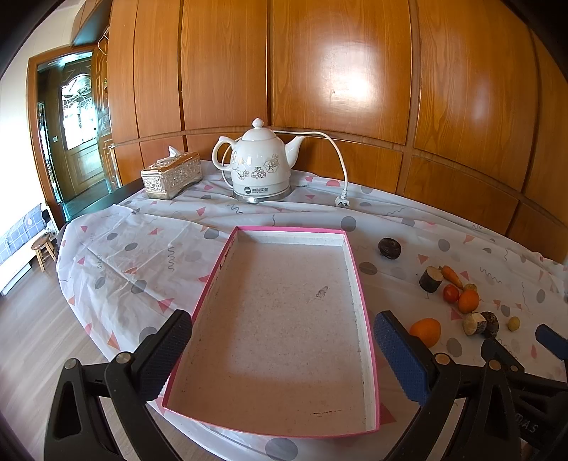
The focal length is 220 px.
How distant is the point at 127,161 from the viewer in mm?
981

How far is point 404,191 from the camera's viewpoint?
0.501 meters

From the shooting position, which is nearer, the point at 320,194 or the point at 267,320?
the point at 267,320

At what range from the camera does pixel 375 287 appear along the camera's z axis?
11.61 inches

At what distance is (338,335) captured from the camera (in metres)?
0.231

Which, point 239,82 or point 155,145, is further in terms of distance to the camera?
point 155,145

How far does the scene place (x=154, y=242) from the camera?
39.3cm

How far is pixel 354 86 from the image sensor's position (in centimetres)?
40.6

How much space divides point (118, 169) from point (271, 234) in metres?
1.379

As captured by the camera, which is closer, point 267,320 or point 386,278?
point 267,320

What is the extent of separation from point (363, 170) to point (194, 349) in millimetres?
545

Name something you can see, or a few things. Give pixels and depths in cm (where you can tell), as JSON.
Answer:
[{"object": "small stool", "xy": [43, 247]}, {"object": "checked sofa", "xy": [18, 227]}, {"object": "flowered white electric kettle", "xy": [258, 167], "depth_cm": 46.7}, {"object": "carved wooden door", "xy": [82, 142]}, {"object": "ornate silver tissue box", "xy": [171, 175], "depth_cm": 54.3}]

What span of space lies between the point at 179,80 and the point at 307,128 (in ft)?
1.795

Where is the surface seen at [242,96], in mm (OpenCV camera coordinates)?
(-119, -458, 540)

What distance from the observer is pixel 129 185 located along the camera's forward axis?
28.04 inches

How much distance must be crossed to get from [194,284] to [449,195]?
61.7 cm

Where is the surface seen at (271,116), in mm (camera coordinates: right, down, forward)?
(-30, -379, 553)

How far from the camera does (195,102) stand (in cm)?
60.7
